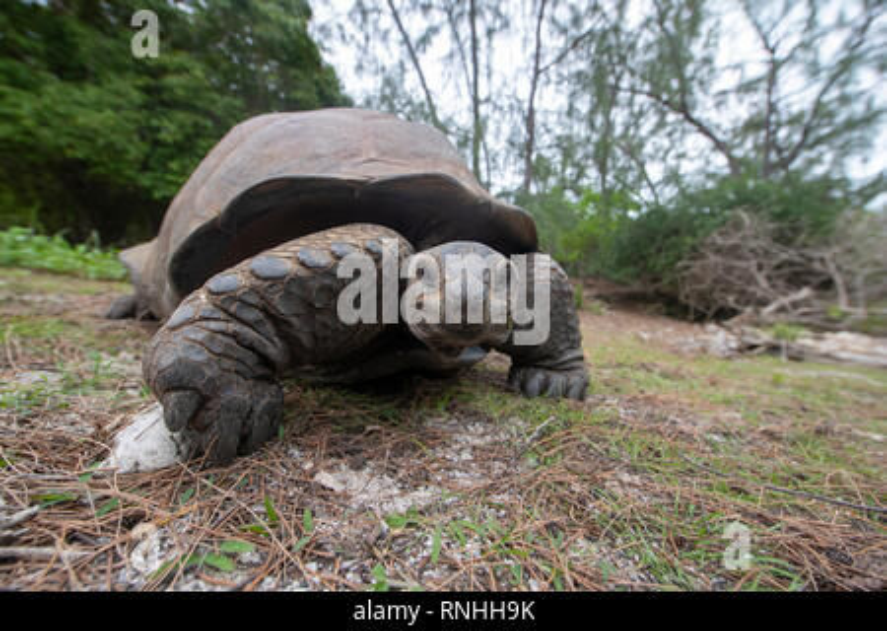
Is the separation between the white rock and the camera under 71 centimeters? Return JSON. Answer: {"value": true}
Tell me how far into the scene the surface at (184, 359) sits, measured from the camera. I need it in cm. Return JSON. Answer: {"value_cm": 45.2}
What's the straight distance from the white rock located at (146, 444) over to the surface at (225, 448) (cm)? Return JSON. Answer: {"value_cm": 9.6}
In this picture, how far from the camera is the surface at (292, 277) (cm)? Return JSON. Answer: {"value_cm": 50.1}
